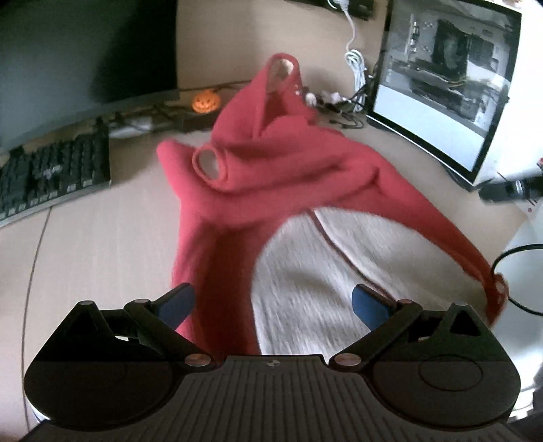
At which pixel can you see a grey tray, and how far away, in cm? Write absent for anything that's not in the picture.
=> absent
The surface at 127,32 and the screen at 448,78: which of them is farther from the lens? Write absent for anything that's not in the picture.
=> the screen at 448,78
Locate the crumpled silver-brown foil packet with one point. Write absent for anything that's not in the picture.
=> absent
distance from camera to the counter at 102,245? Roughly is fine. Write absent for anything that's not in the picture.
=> 23cm
